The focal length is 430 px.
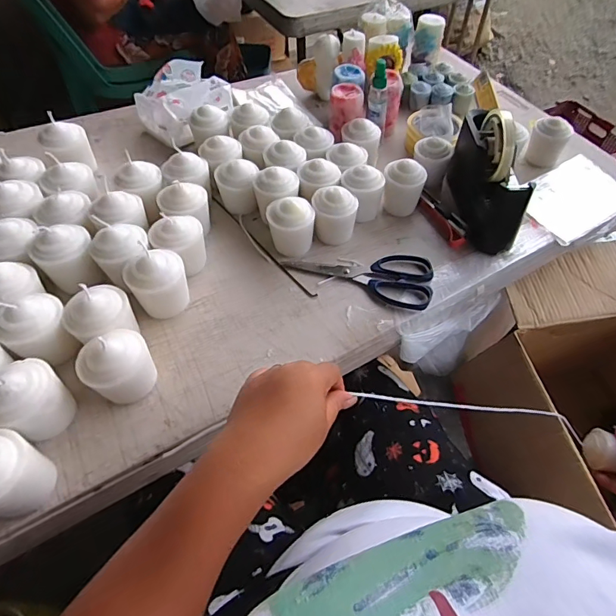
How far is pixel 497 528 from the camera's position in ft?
0.902

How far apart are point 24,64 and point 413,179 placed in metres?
2.000

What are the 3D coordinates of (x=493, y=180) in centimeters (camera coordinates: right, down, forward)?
(24.2, -16.7, 51.9)

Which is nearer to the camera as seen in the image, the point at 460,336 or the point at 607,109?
the point at 460,336

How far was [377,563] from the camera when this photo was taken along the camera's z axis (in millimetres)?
270

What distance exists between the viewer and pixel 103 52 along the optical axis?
1290mm

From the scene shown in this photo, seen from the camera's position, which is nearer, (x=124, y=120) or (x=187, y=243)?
(x=187, y=243)

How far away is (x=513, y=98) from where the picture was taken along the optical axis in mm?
748

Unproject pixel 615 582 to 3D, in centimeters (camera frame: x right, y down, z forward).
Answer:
(16.9, 15.0, 23.0)

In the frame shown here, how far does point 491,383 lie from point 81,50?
1462 millimetres

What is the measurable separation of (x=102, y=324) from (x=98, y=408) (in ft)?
0.263

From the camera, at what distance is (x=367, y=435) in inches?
22.15

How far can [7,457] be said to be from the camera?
35.5cm

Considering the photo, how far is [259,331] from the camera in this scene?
484 millimetres

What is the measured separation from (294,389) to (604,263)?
23.87 inches

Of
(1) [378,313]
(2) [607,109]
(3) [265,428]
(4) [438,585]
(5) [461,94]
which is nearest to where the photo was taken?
(4) [438,585]

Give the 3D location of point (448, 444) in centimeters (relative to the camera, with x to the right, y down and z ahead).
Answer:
(18.1, 17.1, 54.4)

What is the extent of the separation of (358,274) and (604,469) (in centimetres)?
47.4

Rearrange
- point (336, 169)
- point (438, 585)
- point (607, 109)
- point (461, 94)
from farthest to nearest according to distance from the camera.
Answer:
point (607, 109), point (461, 94), point (336, 169), point (438, 585)

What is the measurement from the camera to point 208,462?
31.1 centimetres

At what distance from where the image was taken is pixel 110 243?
0.472m

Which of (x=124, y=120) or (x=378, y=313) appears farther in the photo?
(x=124, y=120)

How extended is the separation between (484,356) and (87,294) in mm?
517
